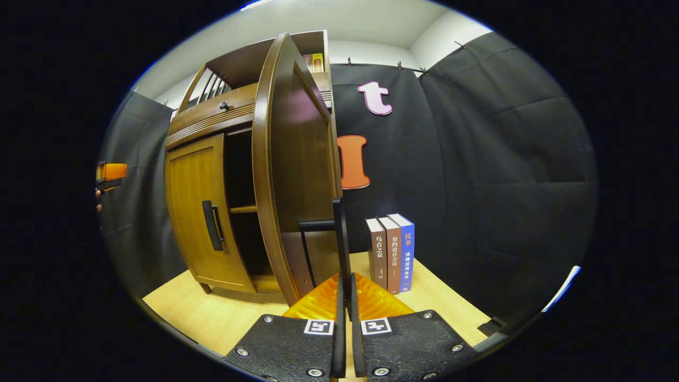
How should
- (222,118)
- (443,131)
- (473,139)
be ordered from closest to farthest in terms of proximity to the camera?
1. (222,118)
2. (473,139)
3. (443,131)

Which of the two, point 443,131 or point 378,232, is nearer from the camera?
point 378,232

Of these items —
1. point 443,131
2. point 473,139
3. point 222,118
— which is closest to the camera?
point 222,118

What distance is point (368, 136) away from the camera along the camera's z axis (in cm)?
84.1

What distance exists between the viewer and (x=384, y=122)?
83.2 cm

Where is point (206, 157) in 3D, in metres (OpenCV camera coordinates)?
(-0.351, -0.112, 0.328)

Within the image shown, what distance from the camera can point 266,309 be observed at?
40.6 centimetres

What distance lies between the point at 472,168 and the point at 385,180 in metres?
0.471

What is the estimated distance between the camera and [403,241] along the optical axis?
0.419 m

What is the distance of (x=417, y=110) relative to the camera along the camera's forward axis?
820 millimetres

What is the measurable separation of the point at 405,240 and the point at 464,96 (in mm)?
888

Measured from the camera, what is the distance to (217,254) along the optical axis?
36.0 centimetres

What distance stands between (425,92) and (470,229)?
39.03 inches

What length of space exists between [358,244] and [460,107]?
40.58 inches

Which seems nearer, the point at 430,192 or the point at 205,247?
the point at 205,247

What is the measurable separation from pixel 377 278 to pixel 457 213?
2.086 feet

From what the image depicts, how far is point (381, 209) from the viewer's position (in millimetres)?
873

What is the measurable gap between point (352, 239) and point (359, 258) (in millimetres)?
149

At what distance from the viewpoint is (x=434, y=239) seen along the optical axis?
2.826ft

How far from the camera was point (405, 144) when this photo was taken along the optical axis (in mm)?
837

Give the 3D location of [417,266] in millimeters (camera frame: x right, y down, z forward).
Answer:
(312, 333, 590)

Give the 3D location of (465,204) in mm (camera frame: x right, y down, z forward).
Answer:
(641, 55, 704)

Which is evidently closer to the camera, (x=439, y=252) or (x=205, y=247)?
(x=205, y=247)
